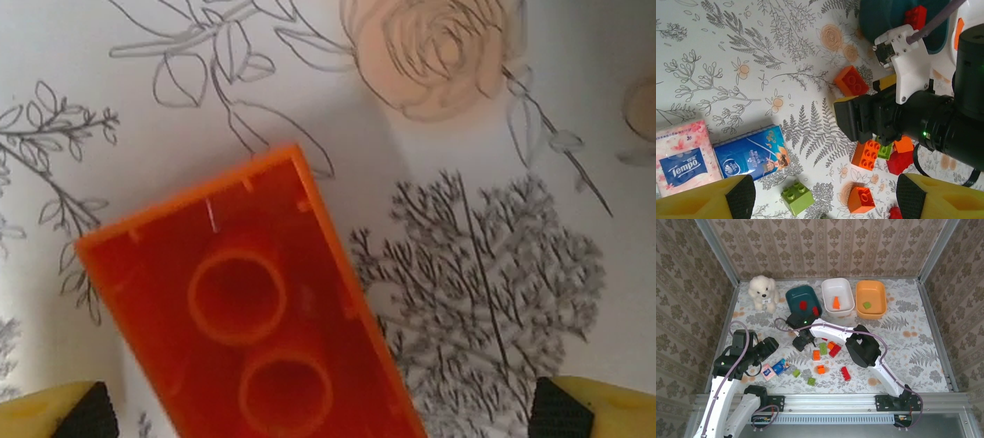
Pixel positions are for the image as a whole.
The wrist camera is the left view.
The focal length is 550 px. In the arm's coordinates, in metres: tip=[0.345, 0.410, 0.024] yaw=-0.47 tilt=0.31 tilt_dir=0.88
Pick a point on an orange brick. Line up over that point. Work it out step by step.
Orange brick: pixel (251, 351)
Going straight down, the gripper lands at: (324, 405)
Gap right in the picture ≈ -0.012 m
Gap up in the picture ≈ 0.016 m
Picture right, in the arm's axes = (cos(yaw), sin(yaw)) = (cos(-0.47), sin(-0.47)) = (0.892, -0.453)
Picture up, in the arm's axes = (-sin(yaw), cos(yaw)) = (0.453, 0.892)
Move = gap right · picture right + gap up · picture up = -0.012 · (0.892, -0.453) + 0.016 · (0.453, 0.892) = (-0.003, 0.020) m
New position = tip + move = (0.345, 0.410) + (-0.003, 0.020) = (0.342, 0.430) m
Distance to move = √((-0.003)² + 0.020²) = 0.02022 m
Lined up before moving (within 0.02 m)? 0.02022 ≥ 0.02, so no
